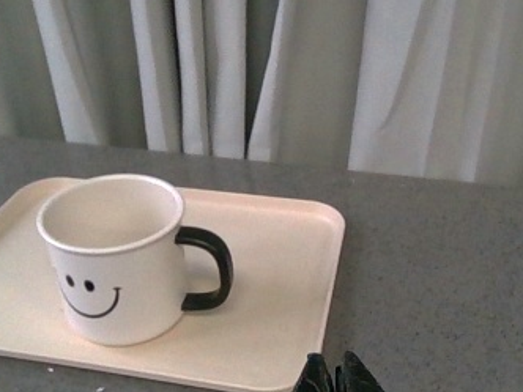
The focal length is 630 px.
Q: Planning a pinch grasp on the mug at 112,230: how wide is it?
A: It measures about 9.7 centimeters.
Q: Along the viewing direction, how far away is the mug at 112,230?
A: It's 44.2 centimeters away.
